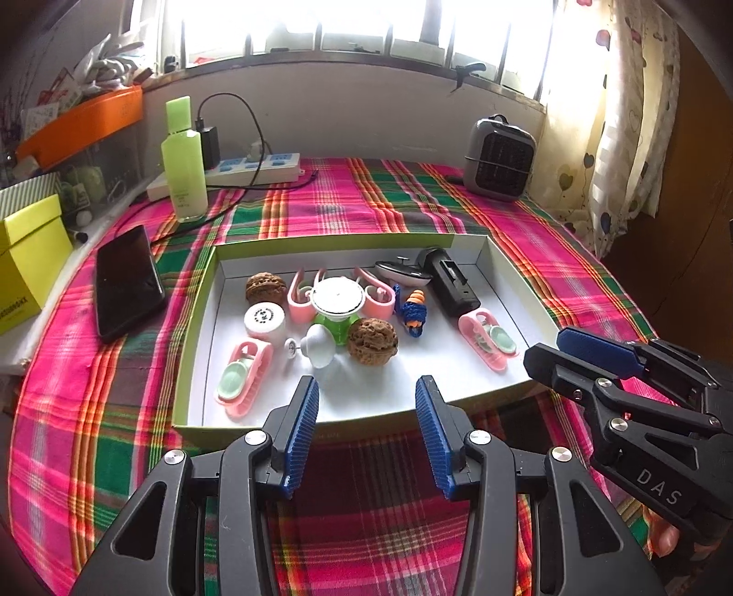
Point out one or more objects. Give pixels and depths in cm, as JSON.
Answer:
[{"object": "green bottle", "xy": [183, 165], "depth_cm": 23.7}, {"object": "heater", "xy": [499, 157], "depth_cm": 36.2}, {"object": "brown walnut", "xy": [372, 341], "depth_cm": 16.2}, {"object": "phone", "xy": [126, 279], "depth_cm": 19.4}, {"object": "power strip", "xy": [250, 167], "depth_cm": 35.2}]

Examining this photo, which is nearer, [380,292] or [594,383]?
[594,383]

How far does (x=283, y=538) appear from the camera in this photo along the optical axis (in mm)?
103

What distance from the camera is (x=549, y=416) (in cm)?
16.1

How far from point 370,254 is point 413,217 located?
0.119 metres

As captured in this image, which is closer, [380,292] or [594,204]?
[380,292]

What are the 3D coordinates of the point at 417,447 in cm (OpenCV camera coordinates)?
(2.9, 7.7, 14.5)

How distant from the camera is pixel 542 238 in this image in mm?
349

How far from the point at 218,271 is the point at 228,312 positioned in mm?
36

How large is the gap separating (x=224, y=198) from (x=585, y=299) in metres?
0.482

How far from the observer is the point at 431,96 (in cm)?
46.2

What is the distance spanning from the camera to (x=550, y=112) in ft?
1.555

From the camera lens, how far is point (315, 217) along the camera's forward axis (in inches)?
11.79

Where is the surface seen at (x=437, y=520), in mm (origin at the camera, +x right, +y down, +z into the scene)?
(37, 110, 116)

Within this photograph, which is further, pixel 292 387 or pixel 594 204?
pixel 594 204

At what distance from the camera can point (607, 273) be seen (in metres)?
0.316

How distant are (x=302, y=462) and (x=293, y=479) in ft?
0.038

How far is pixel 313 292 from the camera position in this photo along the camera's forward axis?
174 millimetres
